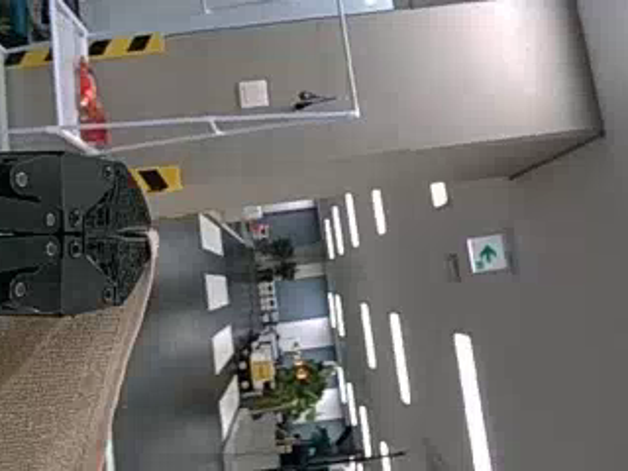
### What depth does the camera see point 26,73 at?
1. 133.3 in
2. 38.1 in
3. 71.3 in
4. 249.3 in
3

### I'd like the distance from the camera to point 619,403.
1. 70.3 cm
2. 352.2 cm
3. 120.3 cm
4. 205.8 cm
4

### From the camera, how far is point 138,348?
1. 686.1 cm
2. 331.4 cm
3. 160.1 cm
2

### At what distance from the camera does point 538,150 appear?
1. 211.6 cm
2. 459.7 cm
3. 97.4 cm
1

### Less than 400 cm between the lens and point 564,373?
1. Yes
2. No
1

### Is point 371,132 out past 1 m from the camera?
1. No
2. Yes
2

